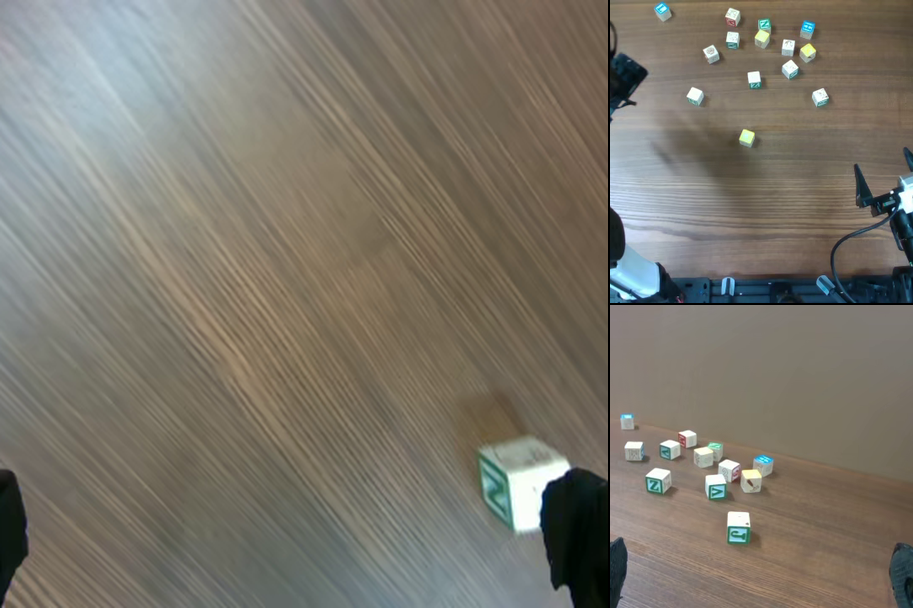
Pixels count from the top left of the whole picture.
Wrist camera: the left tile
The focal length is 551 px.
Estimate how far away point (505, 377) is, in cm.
26.9
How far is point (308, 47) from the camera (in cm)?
23.6
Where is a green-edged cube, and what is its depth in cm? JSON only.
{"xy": [521, 479], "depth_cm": 24.4}
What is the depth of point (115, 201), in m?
0.231
